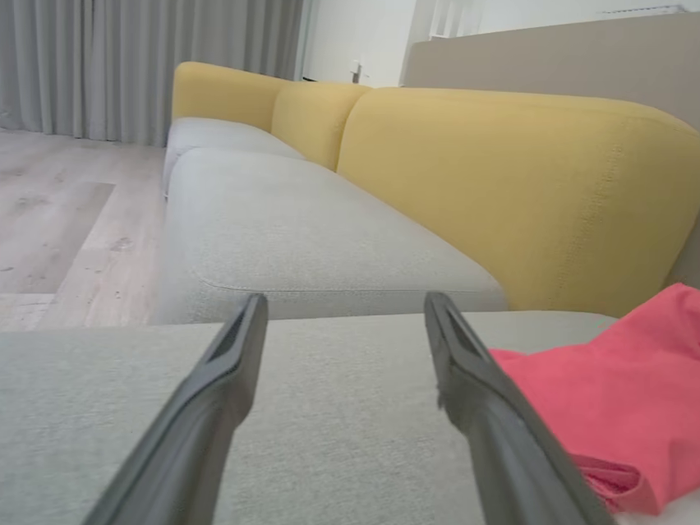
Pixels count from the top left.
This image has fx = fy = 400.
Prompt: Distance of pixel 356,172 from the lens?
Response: About 144.6 centimetres

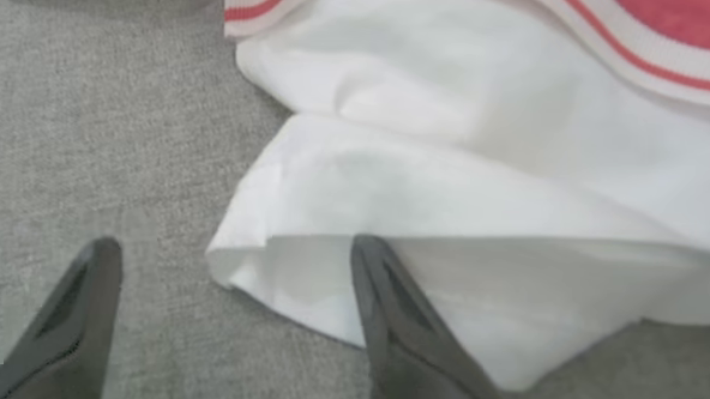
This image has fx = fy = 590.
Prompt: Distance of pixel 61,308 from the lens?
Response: About 8.2 centimetres

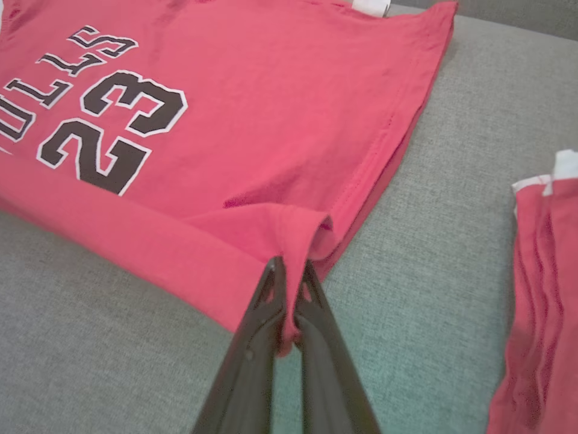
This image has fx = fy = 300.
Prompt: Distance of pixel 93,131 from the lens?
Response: About 19.8 centimetres

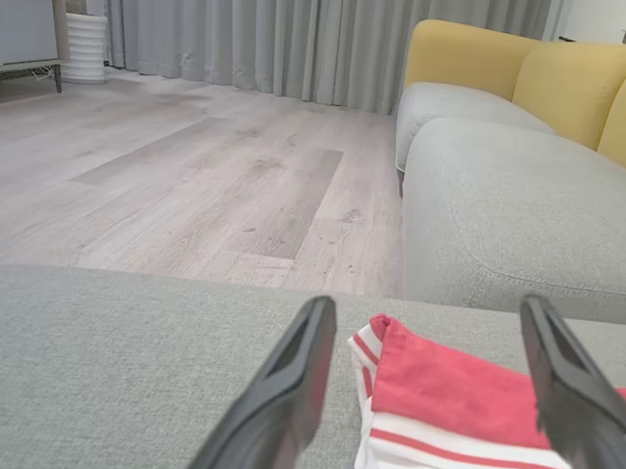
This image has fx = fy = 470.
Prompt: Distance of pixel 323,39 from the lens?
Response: About 346.9 centimetres

